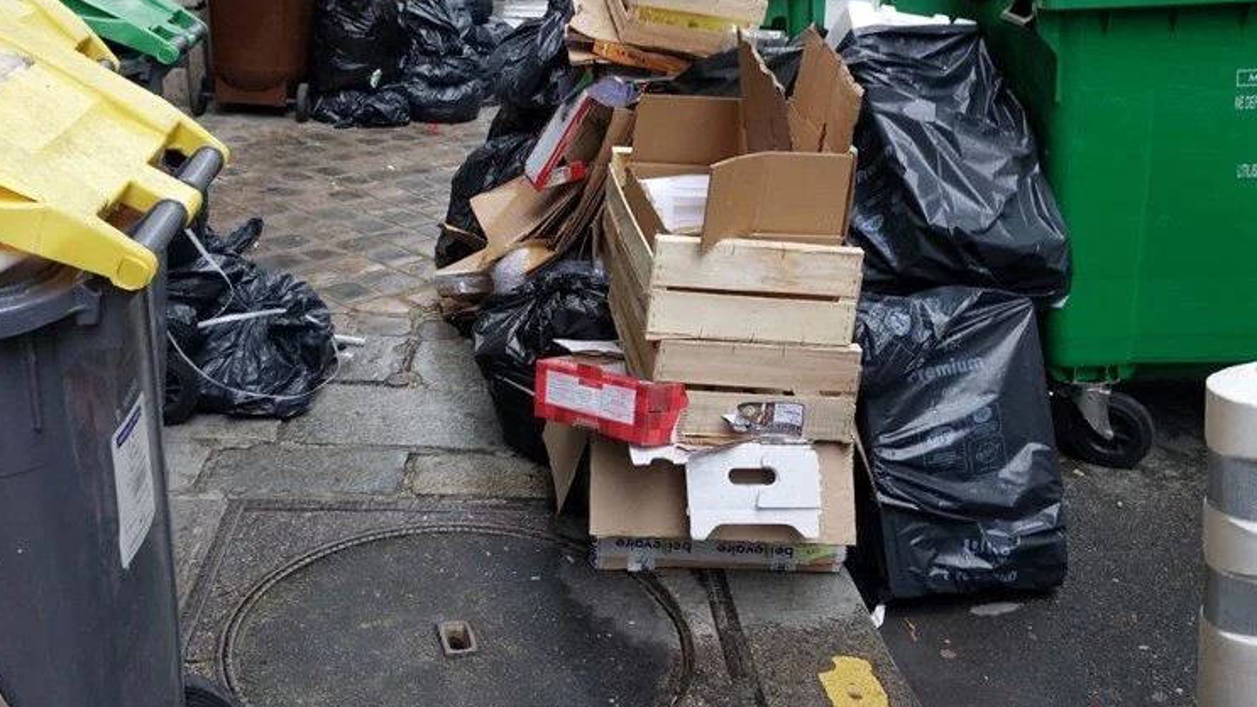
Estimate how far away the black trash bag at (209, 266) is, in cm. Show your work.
Endpoints: (205, 224), (205, 318)
Actual span: about 27.8 cm
Span in the image = 318 - 224 = 94 px
Focal length: about 1300 px
Depth = focal length * actual span / span in the image = 1300 * 27.8 / 94 = 384.5 cm
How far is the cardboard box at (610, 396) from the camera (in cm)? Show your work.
Endpoints: (534, 379), (679, 419)
Actual span: about 31.9 cm
Span in the image = sqrt((679 - 534)^2 + (419 - 379)^2) = 150 px
Depth = focal length * actual span / span in the image = 1300 * 31.9 / 150 = 276.5 cm
